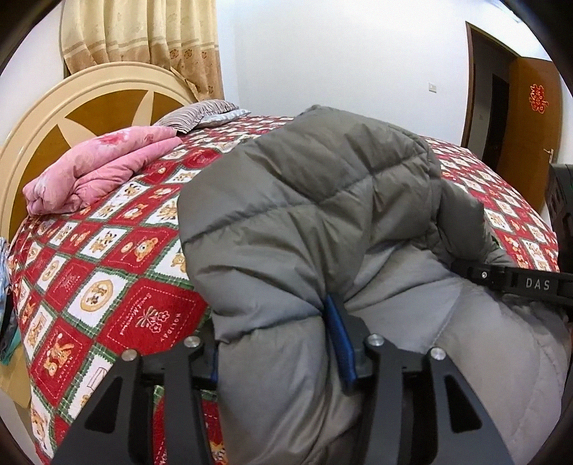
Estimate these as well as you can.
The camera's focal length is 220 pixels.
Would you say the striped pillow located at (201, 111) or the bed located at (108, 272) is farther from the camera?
The striped pillow.
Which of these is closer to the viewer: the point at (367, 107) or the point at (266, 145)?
The point at (266, 145).
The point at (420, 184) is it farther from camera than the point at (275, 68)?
No.
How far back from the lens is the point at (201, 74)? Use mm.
1217 millimetres.
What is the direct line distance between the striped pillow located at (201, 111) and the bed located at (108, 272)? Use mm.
1172 millimetres.
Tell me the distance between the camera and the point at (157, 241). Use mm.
264 millimetres.
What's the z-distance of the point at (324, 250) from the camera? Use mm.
110 millimetres.
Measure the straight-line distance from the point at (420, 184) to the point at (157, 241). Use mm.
299 millimetres.
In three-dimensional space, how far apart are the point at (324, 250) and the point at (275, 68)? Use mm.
2401 millimetres.
